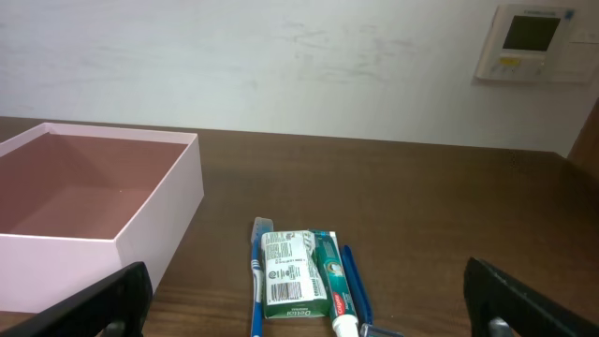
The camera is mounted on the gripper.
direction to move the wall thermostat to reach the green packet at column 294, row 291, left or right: left
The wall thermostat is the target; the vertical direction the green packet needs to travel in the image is up.
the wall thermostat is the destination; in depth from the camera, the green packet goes farther
